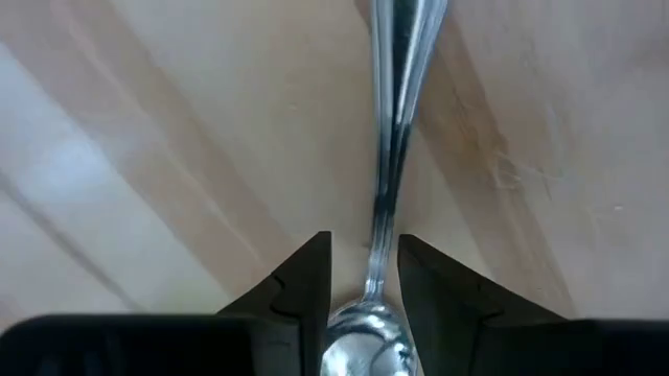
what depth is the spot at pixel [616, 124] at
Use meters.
0.091 meters.
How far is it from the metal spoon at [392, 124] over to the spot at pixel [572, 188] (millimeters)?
57 millimeters.
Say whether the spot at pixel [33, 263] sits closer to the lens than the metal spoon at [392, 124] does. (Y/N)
N.
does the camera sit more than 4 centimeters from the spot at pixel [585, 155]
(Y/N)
Y.
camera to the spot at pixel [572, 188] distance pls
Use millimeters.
100 millimeters.
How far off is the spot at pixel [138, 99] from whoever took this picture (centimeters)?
9.9 centimeters.
